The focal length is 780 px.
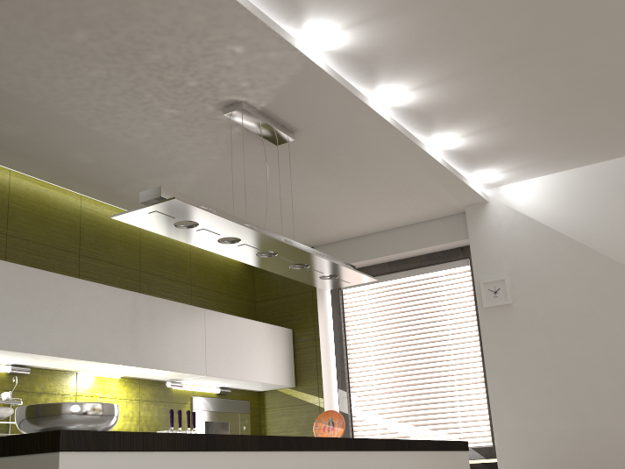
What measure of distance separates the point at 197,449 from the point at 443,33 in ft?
6.58

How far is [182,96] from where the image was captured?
11.5 ft

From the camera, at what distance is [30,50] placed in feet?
10.0

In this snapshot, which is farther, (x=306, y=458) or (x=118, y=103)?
(x=118, y=103)

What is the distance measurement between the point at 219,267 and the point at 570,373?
2.56 meters

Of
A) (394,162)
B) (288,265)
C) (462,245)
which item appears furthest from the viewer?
(462,245)

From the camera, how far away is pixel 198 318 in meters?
4.90

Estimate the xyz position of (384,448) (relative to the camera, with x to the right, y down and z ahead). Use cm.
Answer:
(32, 95, 346)

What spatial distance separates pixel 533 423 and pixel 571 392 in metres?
0.30

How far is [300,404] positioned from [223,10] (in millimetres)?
3488

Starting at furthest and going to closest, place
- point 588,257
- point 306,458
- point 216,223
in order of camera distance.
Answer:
point 588,257
point 216,223
point 306,458

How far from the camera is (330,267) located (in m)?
3.90

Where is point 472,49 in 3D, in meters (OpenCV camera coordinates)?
(0.70, -0.82, 3.47)

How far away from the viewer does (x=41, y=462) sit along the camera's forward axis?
194cm

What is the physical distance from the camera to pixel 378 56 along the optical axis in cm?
347

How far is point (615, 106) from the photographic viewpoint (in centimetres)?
412

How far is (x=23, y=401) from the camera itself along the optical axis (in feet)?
13.2

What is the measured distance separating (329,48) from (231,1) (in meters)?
0.64

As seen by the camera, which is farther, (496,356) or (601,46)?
(496,356)

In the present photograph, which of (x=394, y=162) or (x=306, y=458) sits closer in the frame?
(x=306, y=458)

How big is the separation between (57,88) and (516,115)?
2.32 m

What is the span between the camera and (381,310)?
5743mm

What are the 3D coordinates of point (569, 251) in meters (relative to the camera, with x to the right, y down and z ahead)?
(1.58, 0.10, 4.84)
